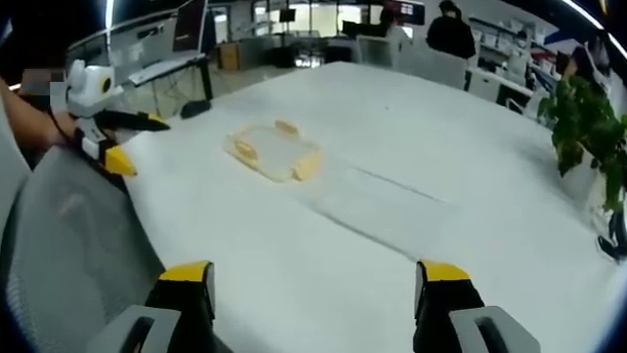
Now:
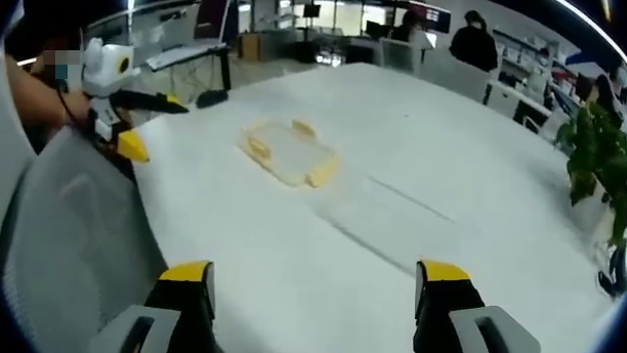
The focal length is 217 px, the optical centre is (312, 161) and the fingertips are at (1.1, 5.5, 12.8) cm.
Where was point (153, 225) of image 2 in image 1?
[147, 231]
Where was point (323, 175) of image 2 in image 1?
[308, 168]
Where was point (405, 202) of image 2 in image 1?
[392, 188]
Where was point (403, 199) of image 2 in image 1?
[389, 186]
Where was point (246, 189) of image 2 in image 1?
[235, 189]
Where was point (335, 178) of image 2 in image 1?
[320, 170]
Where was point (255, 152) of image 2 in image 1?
[242, 154]
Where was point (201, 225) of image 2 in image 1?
[194, 227]
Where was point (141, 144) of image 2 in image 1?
[128, 159]
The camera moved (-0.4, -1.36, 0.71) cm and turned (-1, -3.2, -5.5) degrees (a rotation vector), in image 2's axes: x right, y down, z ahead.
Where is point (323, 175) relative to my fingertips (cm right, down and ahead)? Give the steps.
Match in image 1: (308, 168)
Lens distortion: too large to triangulate
Estimated depth ≈ 32.5 cm
Right of the camera = (x - centre x) · depth / focal length = (323 - 312) · 32.5 / 217 = 1.6 cm
Down from the camera = (y - centre y) · depth / focal length = (175 - 161) · 32.5 / 217 = 2.1 cm
Offset = (right, down, depth) - fingertips = (1.6, 2.1, 32.5) - (1.1, 5.5, 12.8) = (0.5, -3.4, 19.7) cm
Is that point where the fingertips would close? no
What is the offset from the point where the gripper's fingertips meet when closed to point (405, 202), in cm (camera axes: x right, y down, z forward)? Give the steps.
Match in image 1: (392, 188)
Lens distortion: small
Corrected for the turn = (392, 188) rotated by (1, 3.2, 5.5) degrees = (403, 193)
Shift in y = 193 - 202 = -9 px, too small to triangulate
Estimated depth ≈ 29.0 cm
Right of the camera ≈ 13.4 cm
Down from the camera ≈ 6.0 cm
Offset = (right, down, depth) - fingertips = (13.4, 6.0, 29.0) - (1.1, 5.5, 12.8) = (12.3, 0.5, 16.2) cm
Is that point where the fingertips would close? no
